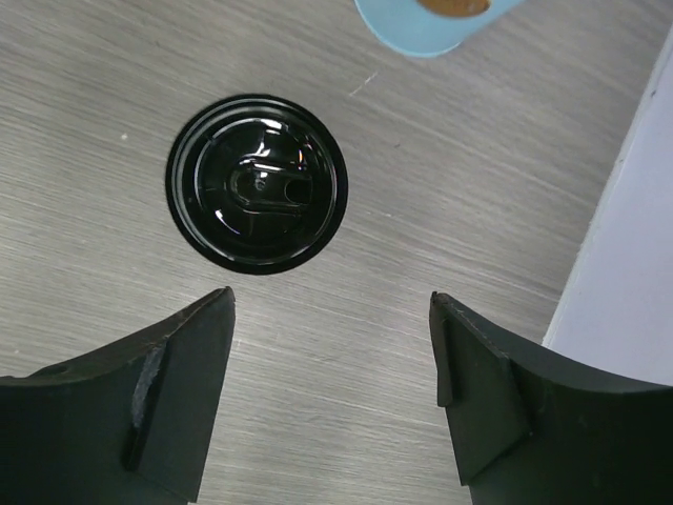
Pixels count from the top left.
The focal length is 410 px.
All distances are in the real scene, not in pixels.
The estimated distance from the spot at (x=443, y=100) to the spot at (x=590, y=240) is 0.19 meters.
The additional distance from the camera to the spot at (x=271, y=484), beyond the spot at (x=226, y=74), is 0.05 meters.
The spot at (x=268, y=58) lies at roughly 0.28 meters from the camera.
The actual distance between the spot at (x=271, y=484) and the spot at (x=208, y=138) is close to 0.27 meters.
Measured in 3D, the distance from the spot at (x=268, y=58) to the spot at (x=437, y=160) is 0.15 meters.
